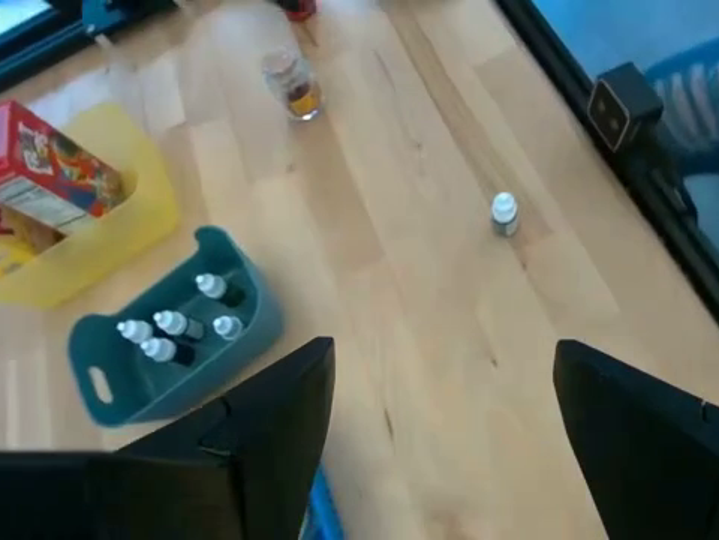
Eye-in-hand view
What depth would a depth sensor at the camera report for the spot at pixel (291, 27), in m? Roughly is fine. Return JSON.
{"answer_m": 0.53}

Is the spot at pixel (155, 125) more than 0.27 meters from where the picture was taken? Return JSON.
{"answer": true}

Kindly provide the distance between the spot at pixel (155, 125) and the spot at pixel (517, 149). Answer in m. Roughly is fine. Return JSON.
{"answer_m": 0.38}

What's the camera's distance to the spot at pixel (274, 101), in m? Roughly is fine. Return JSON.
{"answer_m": 0.50}

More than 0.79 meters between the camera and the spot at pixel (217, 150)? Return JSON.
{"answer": false}

